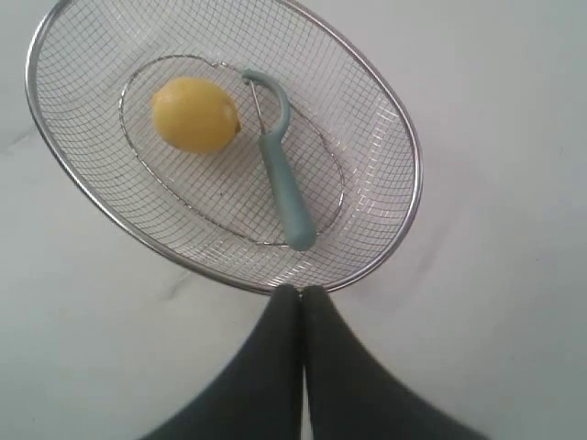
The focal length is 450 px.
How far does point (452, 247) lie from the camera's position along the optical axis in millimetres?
379

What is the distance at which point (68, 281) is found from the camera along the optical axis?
0.348 metres

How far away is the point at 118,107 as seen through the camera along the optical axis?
0.384m

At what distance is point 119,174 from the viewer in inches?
14.40

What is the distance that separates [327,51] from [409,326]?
9.03 inches

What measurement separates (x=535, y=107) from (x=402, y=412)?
42.7cm

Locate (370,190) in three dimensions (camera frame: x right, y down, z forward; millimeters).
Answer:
(62, -9, 365)

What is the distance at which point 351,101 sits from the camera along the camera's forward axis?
0.374m

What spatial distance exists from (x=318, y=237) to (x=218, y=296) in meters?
0.092

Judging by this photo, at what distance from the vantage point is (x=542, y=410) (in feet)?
1.144

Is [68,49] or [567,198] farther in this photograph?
[567,198]

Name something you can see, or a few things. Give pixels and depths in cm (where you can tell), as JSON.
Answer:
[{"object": "wire mesh basket", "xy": [404, 165]}, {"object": "peeler", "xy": [282, 188], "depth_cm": 36.3}, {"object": "yellow lemon", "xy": [194, 114], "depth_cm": 32.7}]

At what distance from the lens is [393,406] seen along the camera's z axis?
2.60 inches

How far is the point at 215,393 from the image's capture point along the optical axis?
72 mm

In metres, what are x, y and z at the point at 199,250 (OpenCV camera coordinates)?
(-0.073, 0.039, 0.353)

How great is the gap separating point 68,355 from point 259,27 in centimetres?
29.8

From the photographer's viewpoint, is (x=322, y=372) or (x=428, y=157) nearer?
(x=322, y=372)

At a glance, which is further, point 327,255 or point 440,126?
point 440,126
